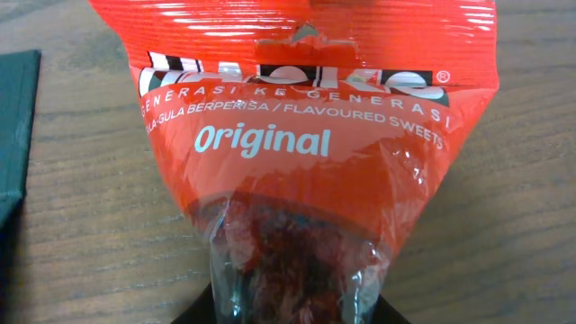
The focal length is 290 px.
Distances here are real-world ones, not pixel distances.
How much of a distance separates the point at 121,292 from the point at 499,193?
163 millimetres

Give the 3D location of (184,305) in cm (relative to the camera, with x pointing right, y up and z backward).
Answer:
(-3.9, -5.7, -11.3)

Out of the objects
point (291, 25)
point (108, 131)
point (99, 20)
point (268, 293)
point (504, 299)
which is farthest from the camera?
point (99, 20)

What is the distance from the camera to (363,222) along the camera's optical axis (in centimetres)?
6.7

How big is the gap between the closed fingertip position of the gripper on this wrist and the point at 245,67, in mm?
66

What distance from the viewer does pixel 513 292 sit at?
0.114 metres

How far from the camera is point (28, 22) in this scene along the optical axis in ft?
0.518

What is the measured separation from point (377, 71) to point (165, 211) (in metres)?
0.100

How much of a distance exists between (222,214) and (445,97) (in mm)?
75

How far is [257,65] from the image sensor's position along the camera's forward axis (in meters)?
0.094

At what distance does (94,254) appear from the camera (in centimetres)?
11.9

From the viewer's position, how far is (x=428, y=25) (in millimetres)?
88

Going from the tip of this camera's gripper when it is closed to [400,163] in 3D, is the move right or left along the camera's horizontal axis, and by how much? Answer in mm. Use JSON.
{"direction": "right", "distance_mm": 30}

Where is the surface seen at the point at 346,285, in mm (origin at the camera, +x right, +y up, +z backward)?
(13, -27, -62)

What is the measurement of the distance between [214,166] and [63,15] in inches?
6.21

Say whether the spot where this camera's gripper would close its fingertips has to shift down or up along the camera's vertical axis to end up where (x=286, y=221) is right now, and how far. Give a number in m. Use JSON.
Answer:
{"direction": "up", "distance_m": 0.021}

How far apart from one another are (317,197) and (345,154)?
1.3 centimetres

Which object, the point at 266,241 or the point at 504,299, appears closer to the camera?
the point at 266,241

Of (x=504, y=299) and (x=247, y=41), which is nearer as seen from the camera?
(x=247, y=41)

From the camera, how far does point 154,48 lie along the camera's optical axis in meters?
0.097

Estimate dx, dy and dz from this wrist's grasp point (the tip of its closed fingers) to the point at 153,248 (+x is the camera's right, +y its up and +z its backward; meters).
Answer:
(-0.054, -0.002, -0.025)

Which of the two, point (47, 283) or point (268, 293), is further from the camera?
point (47, 283)

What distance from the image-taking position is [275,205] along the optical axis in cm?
6.7

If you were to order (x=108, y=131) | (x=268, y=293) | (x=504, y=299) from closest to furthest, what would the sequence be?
(x=268, y=293), (x=504, y=299), (x=108, y=131)

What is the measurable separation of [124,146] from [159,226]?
4.2 centimetres

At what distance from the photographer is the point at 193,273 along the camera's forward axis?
0.117 metres

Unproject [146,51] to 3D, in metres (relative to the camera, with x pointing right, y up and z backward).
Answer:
(-0.047, 0.037, -0.098)
